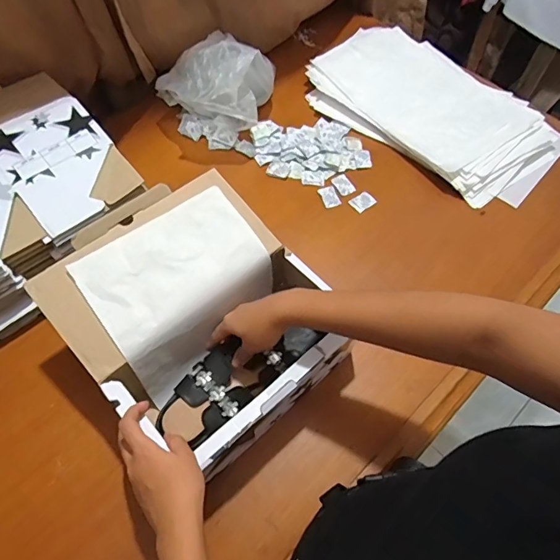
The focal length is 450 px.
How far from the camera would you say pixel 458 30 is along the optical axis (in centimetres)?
189.6

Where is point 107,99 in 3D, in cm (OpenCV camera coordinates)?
(-35.0, -36.7, 92.5)

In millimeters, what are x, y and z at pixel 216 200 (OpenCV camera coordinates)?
(-85, -105, 604)

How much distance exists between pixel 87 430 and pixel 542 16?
1.327m

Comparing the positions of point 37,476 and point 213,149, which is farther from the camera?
point 213,149

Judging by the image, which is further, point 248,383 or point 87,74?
point 87,74

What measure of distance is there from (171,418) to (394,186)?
1.749 ft

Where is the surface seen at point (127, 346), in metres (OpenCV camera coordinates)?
(-0.175, 0.076, 0.519)

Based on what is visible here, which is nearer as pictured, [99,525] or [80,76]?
[99,525]

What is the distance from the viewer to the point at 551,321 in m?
0.352

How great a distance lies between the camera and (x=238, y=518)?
20.88 inches

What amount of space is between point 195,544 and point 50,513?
25.2 centimetres

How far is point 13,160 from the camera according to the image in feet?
2.014

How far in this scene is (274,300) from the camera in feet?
1.618

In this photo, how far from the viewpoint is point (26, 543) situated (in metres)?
0.521

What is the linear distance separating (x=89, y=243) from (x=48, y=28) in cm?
39.0

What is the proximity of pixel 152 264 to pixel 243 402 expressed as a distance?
7.89 inches

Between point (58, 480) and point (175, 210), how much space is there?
36.3 centimetres

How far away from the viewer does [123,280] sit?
54.3 centimetres

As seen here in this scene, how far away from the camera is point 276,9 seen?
86.4 centimetres

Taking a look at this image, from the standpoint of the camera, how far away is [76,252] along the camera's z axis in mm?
542
